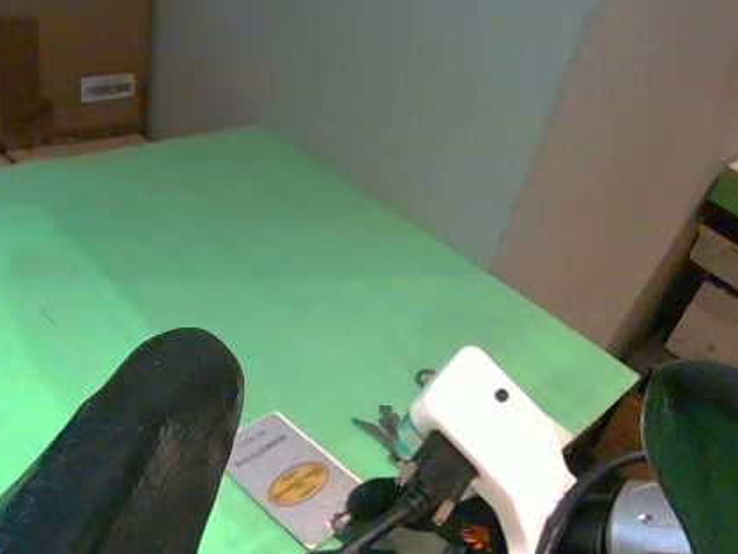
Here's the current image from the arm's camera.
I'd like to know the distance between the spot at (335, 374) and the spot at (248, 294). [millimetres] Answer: 94 millimeters
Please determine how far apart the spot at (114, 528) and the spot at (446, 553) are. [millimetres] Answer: 231 millimeters
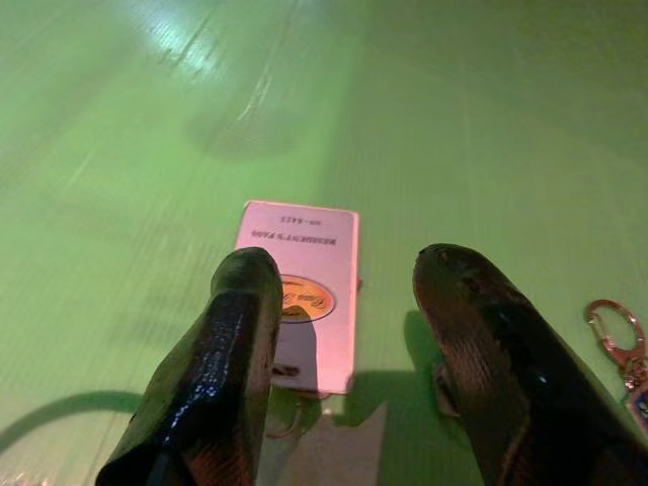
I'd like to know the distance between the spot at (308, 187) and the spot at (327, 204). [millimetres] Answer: 13 millimeters
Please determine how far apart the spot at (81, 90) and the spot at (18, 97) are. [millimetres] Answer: 28 millimeters
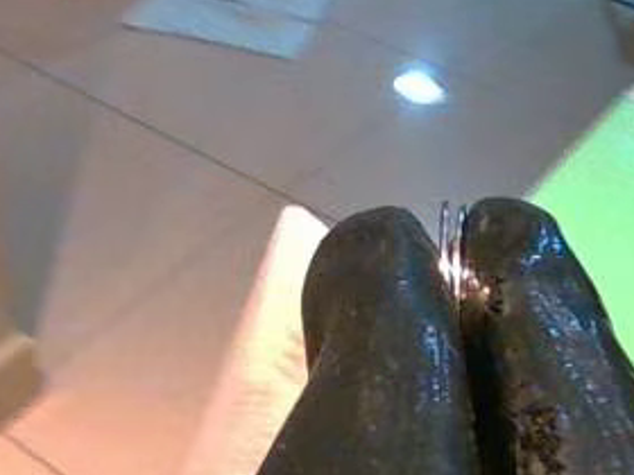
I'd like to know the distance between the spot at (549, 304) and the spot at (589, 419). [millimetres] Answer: 13 millimeters
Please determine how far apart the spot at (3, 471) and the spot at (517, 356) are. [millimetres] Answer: 962 millimeters
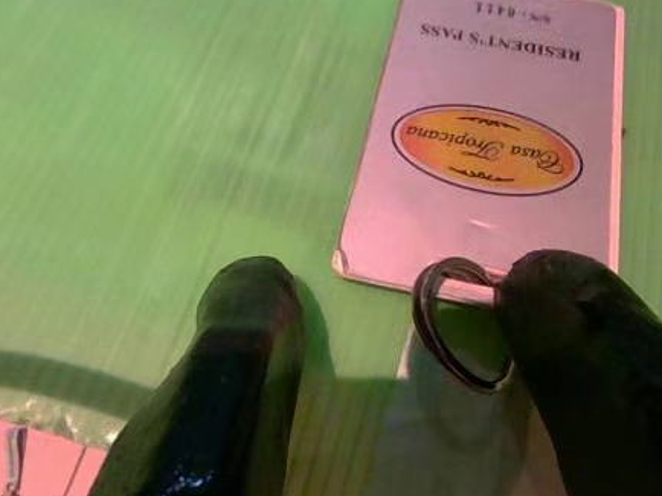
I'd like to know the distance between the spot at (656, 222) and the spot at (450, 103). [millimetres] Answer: 48 millimeters
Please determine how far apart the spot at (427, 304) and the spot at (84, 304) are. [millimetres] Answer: 64 millimeters
